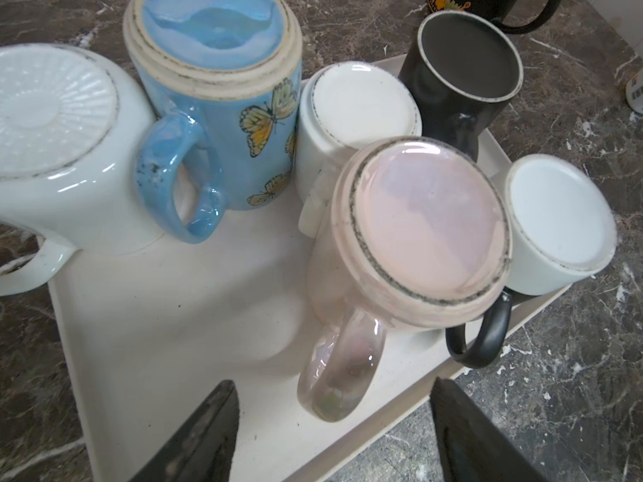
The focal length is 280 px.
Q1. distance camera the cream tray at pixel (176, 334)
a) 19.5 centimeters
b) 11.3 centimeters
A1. a

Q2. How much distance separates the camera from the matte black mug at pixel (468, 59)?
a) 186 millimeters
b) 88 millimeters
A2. a

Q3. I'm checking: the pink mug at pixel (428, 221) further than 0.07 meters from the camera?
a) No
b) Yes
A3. b

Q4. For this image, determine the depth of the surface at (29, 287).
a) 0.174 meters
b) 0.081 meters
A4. a

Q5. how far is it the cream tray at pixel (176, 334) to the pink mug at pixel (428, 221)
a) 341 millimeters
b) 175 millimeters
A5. b

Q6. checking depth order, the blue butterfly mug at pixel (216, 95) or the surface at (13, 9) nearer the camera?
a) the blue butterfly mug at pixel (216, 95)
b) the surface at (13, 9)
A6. a

